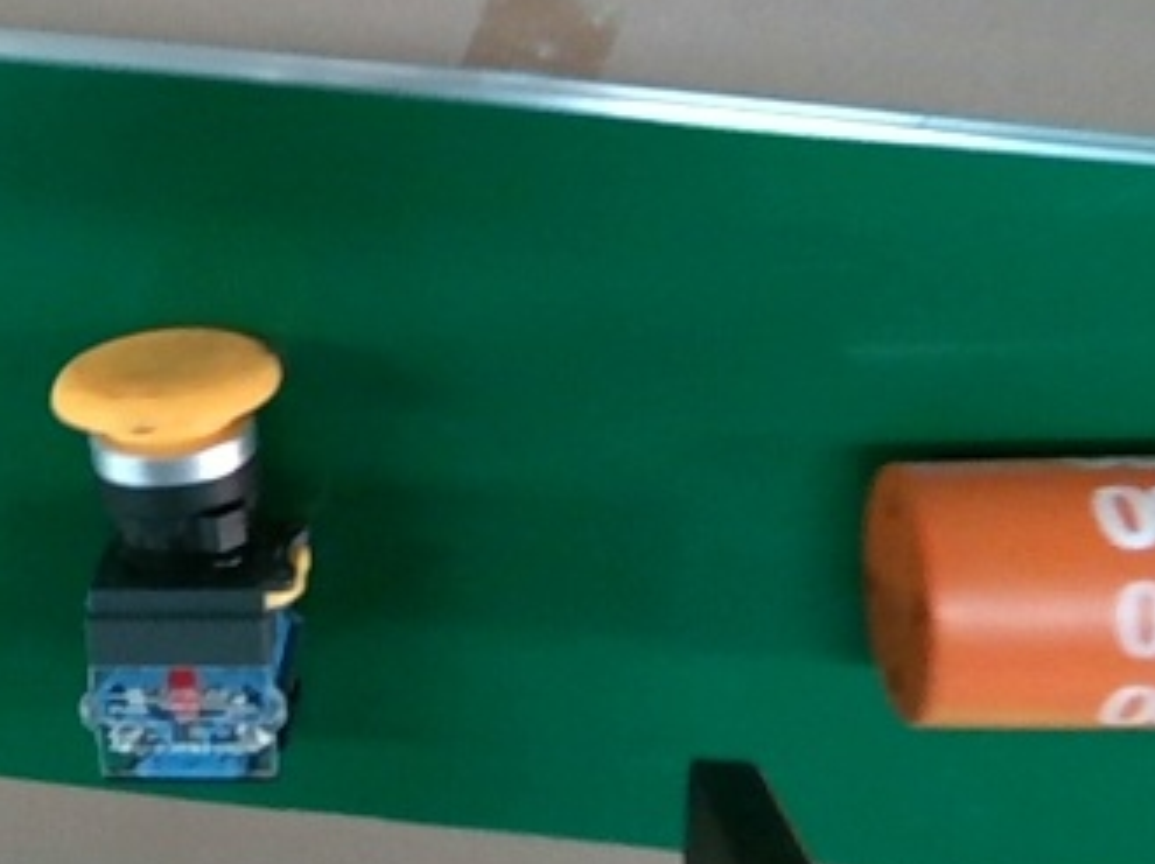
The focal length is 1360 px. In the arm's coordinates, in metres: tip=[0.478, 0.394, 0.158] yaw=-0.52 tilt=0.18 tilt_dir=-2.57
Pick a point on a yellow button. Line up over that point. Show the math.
Yellow button: pixel (180, 508)
Where the gripper would land: (367, 490)
Offset right in the picture ≈ -0.030 m
Offset up in the picture ≈ 0.005 m
Picture right, in the arm's axes = (cos(yaw), sin(yaw)) = (cos(-0.52), sin(-0.52)) = (0.868, -0.497)
Picture up, in the arm's axes = (-sin(yaw), cos(yaw)) = (0.497, 0.868)
Move = offset right × picture right + offset up × picture up = -0.030 × (0.868, -0.497) + 0.005 × (0.497, 0.868) = (-0.024, 0.019) m
New position = tip + move = (0.478, 0.394) + (-0.024, 0.019) = (0.454, 0.413) m
Distance to move = √((-0.024)² + 0.019²) = 0.031 m
Lined up already (within 0.02 m)? 0.031 ≥ 0.02, so no
